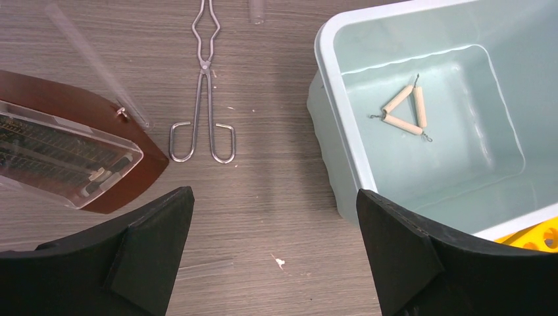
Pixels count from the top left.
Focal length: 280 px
Question: Point [333, 78] is how far from the camera in centimetres? Format: JSON
Answer: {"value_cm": 22.2}

Question: Compute the depth of point [461, 117] in camera coordinates. Measure in centimetres. Format: JSON
Answer: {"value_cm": 40.0}

Question: Estimate the distance from the camera to point [421, 286]. Measure in centimetres. Format: JSON
Answer: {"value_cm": 8.3}

Question: the depth at point [61, 223] in centimetres? Format: JSON
Answer: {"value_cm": 31.0}

Question: Is point [539, 99] nearer to the point the photo was taken from than point [471, 149]? Format: JSON
Answer: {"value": true}

Question: how far away is point [299, 251] from the camera in this shot
Measure in centimetres. Format: JSON
Answer: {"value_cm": 34.6}

